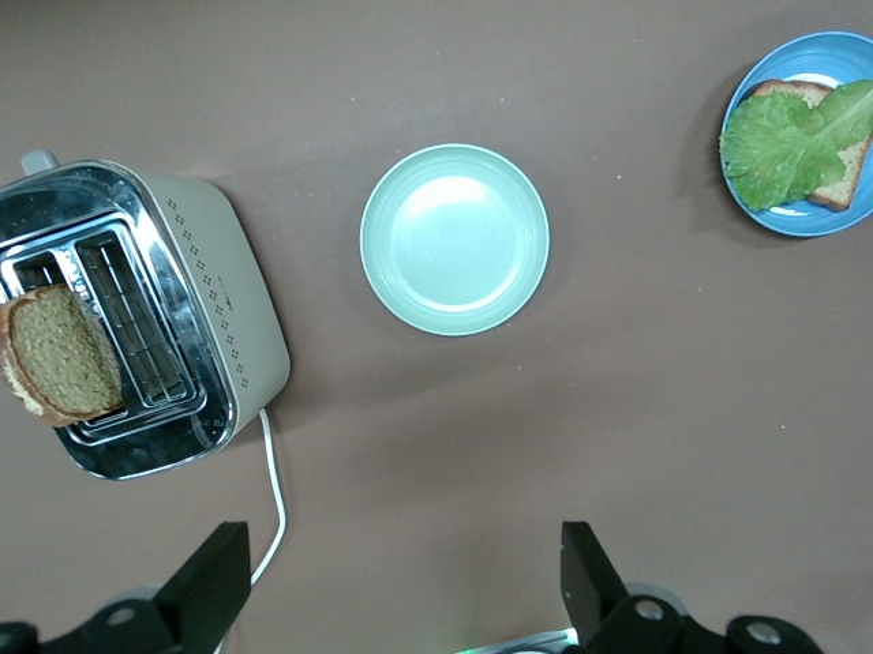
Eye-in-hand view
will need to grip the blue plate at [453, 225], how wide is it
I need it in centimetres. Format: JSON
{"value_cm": 19.9}
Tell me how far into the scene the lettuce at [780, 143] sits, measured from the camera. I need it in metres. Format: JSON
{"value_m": 0.516}
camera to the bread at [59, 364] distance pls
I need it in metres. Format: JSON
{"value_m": 0.398}
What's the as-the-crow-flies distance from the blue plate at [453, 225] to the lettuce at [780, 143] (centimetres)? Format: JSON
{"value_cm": 33.4}
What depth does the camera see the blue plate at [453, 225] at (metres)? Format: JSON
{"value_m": 0.571}
